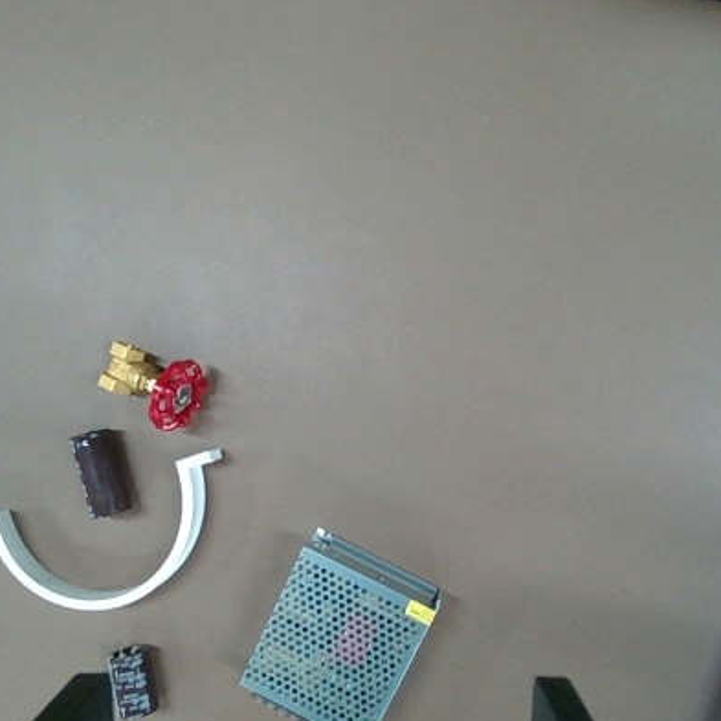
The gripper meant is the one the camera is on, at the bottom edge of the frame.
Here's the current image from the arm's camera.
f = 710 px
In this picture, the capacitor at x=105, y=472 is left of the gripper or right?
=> Left.
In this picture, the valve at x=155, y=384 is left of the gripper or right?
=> Left.
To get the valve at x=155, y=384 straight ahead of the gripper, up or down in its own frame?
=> Up.
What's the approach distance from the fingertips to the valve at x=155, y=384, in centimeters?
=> 31.3 centimeters.
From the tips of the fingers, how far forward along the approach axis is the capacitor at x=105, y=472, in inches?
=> 13.4 inches.
